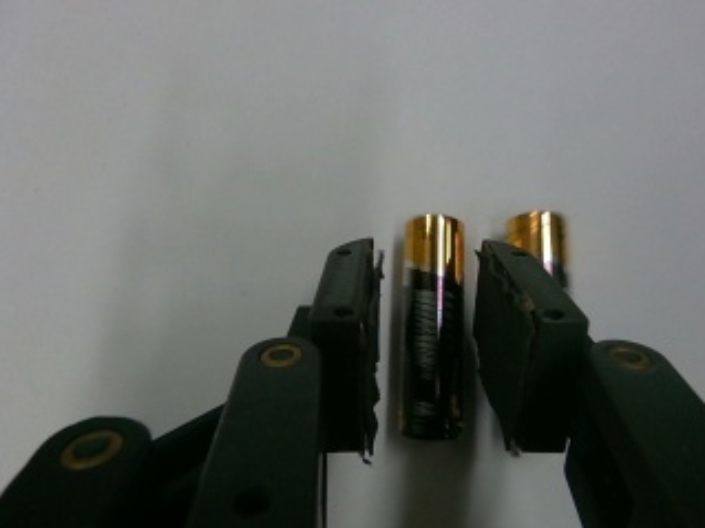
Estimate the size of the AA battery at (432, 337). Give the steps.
True span ≈ 4.4 cm
Edges: (431, 438), (434, 215)
Span in the image = √((434 − 431)² + (438 − 215)²) = 223 px
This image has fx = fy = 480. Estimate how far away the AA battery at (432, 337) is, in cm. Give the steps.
Depth = focal length × true span ÷ span in the image = 480 × 4.4 ÷ 223 = 9.5 cm
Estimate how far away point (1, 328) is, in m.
0.118
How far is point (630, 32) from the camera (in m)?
0.138
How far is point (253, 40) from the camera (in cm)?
13.9
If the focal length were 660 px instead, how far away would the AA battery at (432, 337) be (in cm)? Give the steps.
Depth = focal length × true span ÷ span in the image = 660 × 4.4 ÷ 223 = 13.0 cm
